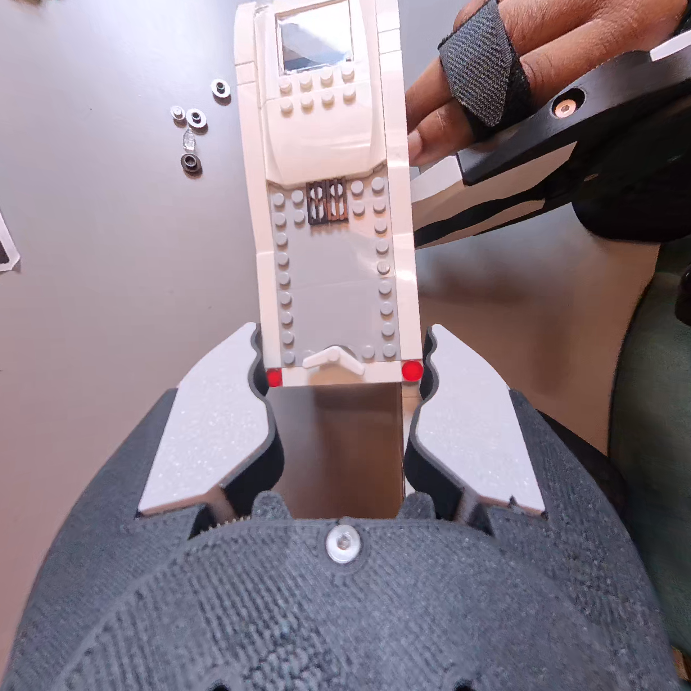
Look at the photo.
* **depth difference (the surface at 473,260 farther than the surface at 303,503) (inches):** 1.7
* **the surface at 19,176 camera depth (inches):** 6.0
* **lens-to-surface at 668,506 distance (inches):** 9.6
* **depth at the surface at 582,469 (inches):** 2.6
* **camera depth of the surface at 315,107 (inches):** 4.3
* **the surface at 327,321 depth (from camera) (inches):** 4.5
